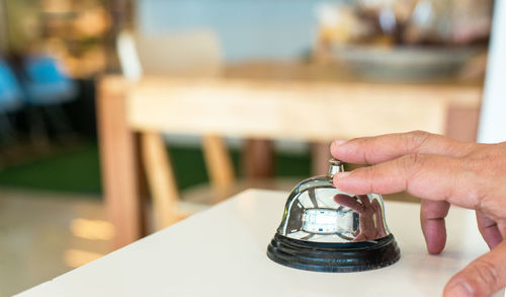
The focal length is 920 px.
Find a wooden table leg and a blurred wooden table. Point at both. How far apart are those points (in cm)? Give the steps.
Wooden table leg: pixel (117, 162), depth ≈ 360.6 cm
Blurred wooden table: pixel (258, 119), depth ≈ 337.1 cm
Gap across the image ≈ 57.1 cm
Depth gap = 360.6 - 337.1 = 23.5 cm
Total distance = √(gap across the image² + depth gap²) = √(57.1² + 23.5²) = 61.7 cm
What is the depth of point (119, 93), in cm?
353.3
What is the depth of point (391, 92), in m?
3.180
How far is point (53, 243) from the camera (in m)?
5.312
